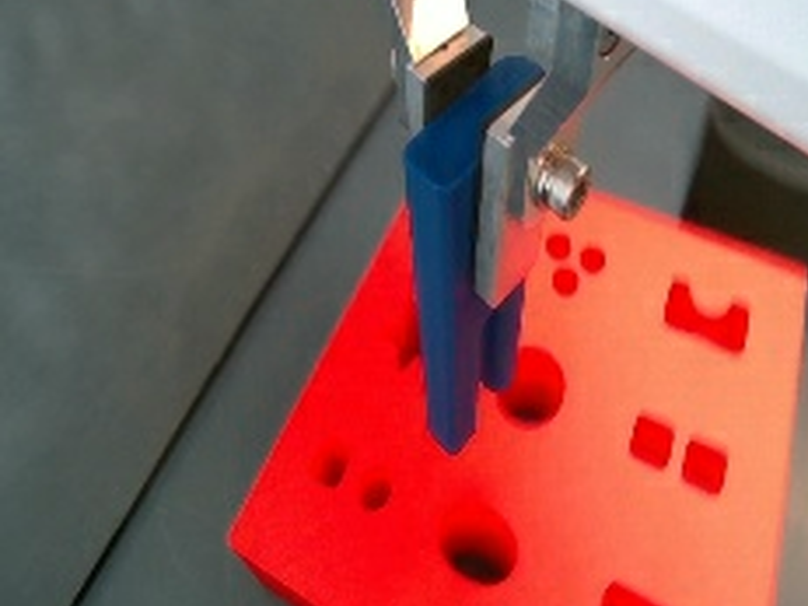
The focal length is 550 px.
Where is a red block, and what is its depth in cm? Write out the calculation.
Position in the image: (589, 586)
Edge pixels: (272, 458), (780, 514)
Size in pixels = √((780 − 272)² + (514 − 458)²) = 511 px
Physical size ≈ 23.9 cm
Distance = focal length × physical size / size in pixels = 550 × 23.9 / 511 = 25.7 cm
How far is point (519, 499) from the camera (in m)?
0.255
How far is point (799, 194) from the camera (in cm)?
32.1
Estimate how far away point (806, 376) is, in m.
0.325
